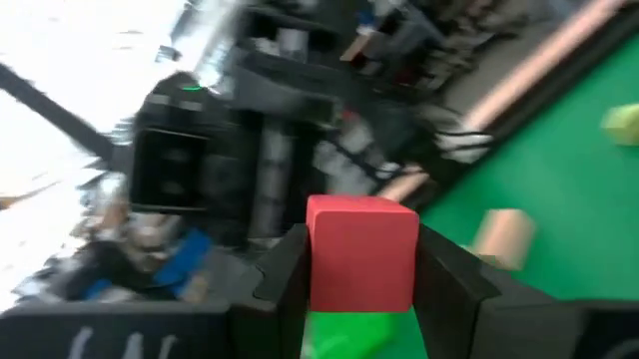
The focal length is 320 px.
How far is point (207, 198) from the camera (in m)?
0.193
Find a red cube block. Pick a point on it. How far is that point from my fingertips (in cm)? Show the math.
Where the fingertips would meet: pixel (352, 236), depth ≈ 10.9 cm
Red cube block: pixel (361, 253), depth ≈ 9.0 cm
Ahead = object depth − fingertip depth = 9.0 − 10.9 = -1.9 cm
Right of the fingertips ≈ 0.1 cm
Down from the fingertips ≈ 0.2 cm
Total distance = √(ahead² + right² + down²) = √((-1.9)² + 0.1² + 0.2²) = 1.9 cm
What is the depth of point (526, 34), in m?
2.640
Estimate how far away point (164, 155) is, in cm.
18.1
